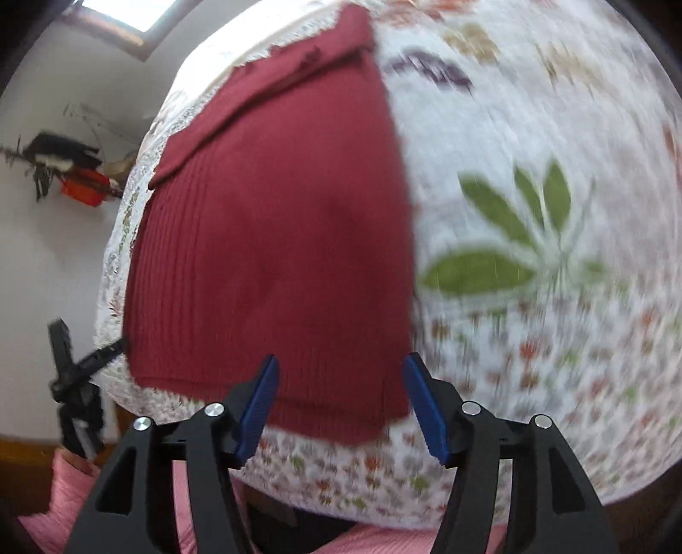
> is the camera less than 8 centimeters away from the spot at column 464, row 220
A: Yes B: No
B
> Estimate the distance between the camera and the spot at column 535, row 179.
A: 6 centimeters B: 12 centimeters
B
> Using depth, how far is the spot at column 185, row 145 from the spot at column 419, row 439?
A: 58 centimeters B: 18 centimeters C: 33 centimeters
A
